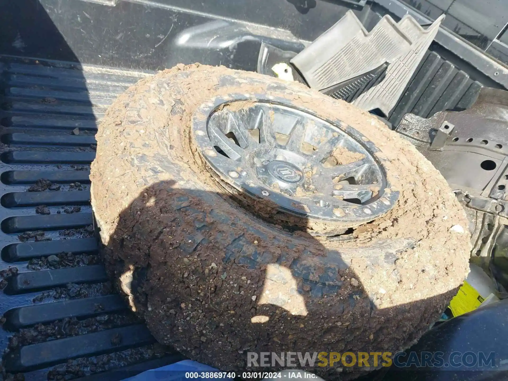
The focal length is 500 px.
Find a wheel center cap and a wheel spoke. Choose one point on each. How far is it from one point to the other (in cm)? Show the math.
Wheel center cap: at (285, 171), depth ≈ 111.8 cm
Wheel spoke: at (347, 170), depth ≈ 116.2 cm
Offset in the image plane ≈ 14.9 cm
Depth offset = 116.2 - 111.8 = 4.4 cm
Total distance = √(offset in the image plane² + depth offset²) = √(14.9² + 4.4²) = 15.5 cm
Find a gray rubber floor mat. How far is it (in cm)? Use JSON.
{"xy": [350, 51], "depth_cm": 163.9}
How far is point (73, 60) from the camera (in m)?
1.542
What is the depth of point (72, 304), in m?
0.961
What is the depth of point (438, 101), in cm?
169.2
